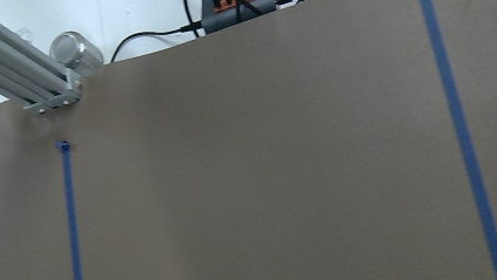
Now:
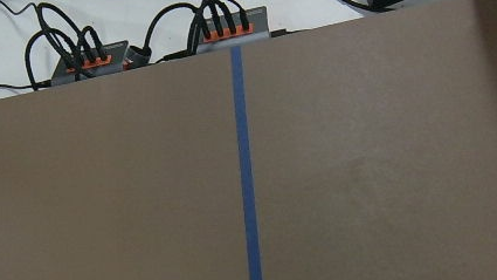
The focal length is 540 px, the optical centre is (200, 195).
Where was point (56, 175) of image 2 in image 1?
[247, 115]
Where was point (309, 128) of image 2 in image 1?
out of view
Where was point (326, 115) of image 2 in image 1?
out of view
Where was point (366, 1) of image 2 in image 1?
out of view
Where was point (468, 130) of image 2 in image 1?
out of view
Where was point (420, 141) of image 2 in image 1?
out of view
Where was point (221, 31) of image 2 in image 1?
out of view
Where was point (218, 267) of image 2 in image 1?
[435, 187]
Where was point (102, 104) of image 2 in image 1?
[281, 40]
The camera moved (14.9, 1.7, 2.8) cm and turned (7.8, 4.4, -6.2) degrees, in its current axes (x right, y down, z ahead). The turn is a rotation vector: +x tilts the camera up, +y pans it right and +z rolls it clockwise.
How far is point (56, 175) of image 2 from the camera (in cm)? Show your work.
Match in image 1: (247, 115)
Lens distortion: small
Corrected for the turn = (247, 115) rotated by (-7.8, -4.4, 6.2) degrees = (209, 192)
Shift in x = 209 - 56 = 153 px
Pixels from centre = 209 - 200 = 9 px
Depth = (focal length × move right - pixels from centre × move ahead) / shift = (540 × 14.9 - 9 × 2.8) / 153 = (8046 - 25.2) / 153 = 8020.8 / 153 = 52.4 cm
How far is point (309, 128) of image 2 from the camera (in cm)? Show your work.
Match in image 1: out of view, so can't triangulate
Depth by eye ≈ 47.1 cm
